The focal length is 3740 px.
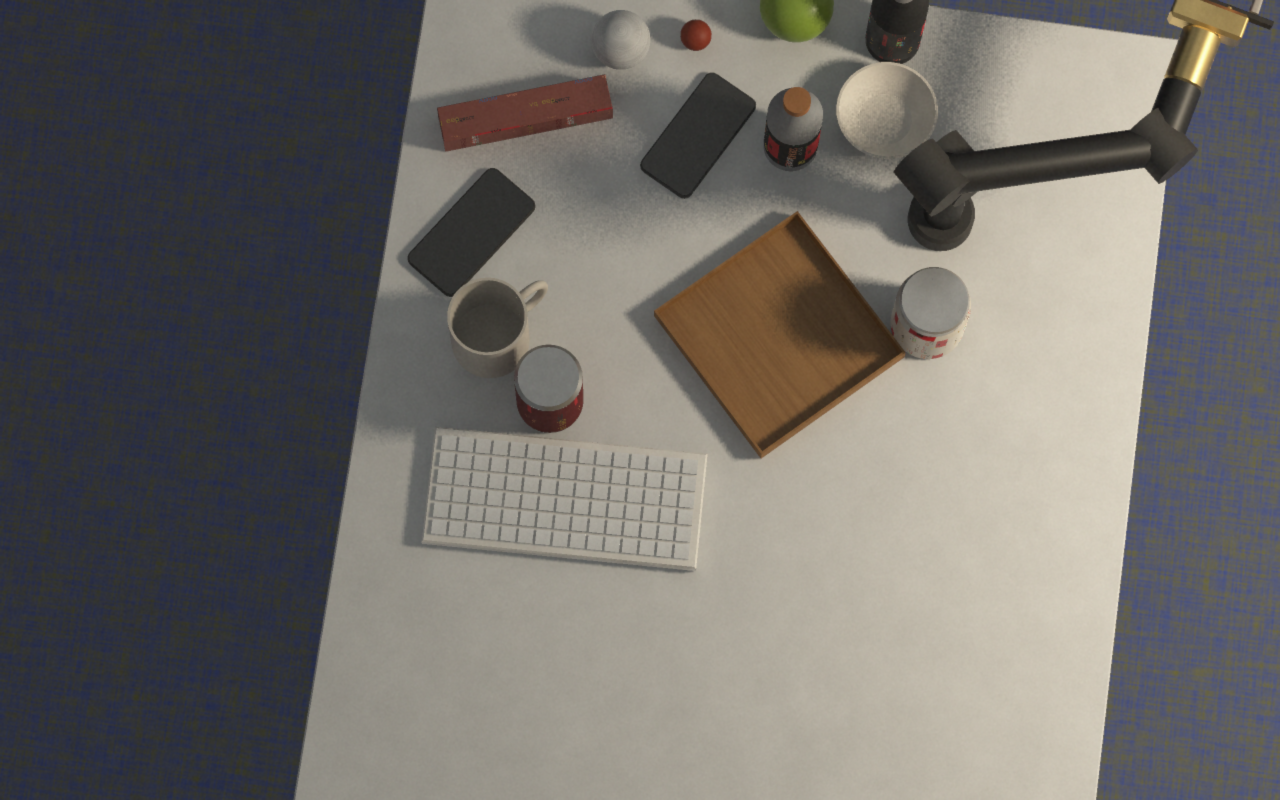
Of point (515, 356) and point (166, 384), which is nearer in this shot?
point (515, 356)

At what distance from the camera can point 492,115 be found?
417.1cm

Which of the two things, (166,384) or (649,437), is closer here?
(649,437)

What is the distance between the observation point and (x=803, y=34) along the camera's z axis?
4.18 meters

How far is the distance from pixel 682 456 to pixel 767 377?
0.13m

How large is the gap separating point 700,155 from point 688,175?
1.07 inches

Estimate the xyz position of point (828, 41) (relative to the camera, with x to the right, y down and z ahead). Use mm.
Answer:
(213, -406, 4234)

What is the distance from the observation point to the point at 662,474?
161.34 inches

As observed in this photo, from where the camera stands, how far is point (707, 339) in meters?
4.15

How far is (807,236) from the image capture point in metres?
4.18

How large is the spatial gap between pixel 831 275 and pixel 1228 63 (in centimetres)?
98.0

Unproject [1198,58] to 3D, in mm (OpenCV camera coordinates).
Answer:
(596, -364, 3988)

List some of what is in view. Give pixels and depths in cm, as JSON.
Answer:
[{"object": "ball", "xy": [620, 39], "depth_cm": 416.4}, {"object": "keyboard", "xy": [564, 498], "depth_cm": 408.8}]

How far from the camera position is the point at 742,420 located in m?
4.12

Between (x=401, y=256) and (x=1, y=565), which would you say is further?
(x=1, y=565)

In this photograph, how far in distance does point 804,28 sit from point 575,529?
61.9 centimetres

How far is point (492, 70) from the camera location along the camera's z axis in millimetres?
4223

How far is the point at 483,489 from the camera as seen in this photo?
4093mm
